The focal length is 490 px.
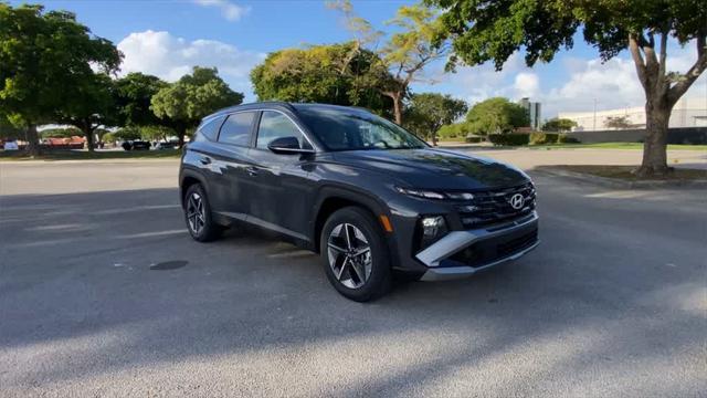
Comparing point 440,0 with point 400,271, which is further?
point 440,0

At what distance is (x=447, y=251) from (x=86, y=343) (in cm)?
275

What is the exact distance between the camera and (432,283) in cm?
477

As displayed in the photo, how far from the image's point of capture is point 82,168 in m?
24.2

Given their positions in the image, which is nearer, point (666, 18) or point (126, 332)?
point (126, 332)

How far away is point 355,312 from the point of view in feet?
13.4

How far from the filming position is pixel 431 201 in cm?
376

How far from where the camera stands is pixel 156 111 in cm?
4838

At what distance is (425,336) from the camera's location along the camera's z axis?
3662mm

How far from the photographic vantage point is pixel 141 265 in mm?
5648

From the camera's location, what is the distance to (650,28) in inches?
470

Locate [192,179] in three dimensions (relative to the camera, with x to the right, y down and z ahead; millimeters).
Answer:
(-2181, -262, 6707)

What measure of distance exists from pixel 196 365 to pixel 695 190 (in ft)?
38.9

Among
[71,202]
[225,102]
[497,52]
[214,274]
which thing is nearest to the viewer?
[214,274]

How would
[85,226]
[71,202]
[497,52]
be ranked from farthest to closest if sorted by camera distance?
[497,52] > [71,202] > [85,226]

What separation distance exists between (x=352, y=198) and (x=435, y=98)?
65.3 m

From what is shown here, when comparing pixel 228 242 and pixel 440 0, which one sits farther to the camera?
pixel 440 0

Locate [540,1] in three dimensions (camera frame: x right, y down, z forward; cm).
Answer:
(464, -488, 1224)

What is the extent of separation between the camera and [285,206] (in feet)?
16.0

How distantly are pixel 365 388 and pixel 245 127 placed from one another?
3.58 meters

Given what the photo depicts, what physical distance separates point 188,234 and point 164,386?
4422 millimetres

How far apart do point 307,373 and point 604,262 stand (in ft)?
12.5

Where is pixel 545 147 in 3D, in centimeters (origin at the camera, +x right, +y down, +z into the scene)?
(1611, -432, 4153)
